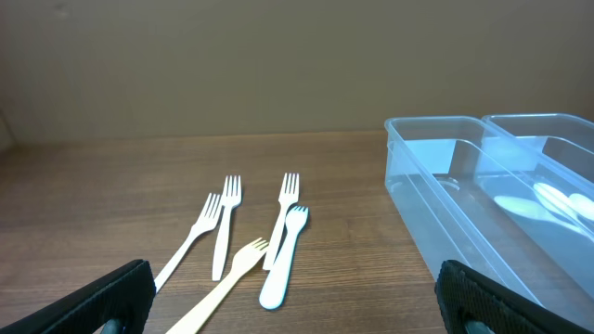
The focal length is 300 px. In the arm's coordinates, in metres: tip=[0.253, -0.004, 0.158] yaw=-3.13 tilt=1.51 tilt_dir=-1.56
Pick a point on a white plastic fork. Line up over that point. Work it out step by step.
White plastic fork: at (205, 225)
Where the gripper would land: below the image
Gap right in the image ≈ -0.117 m
Gap up in the image ≈ 0.225 m
Image right, in the arm's axes = (cos(yaw), sin(yaw)) = (cos(-3.13), sin(-3.13)) = (-1.000, -0.012)
Image up, in the arm's axes = (-sin(yaw), cos(yaw)) = (0.012, -1.000)
Move = gap right × image right + gap up × image up = -0.117 × (-1.000, -0.012) + 0.225 × (0.012, -1.000) = (0.120, -0.224) m
New position = tip + move = (0.253, -0.004) + (0.120, -0.224) = (0.373, -0.228) m
Distance to move = √(0.120² + (-0.224)²) = 0.254 m
Already lined up (within 0.02 m)? 0.254 ≥ 0.02, so no
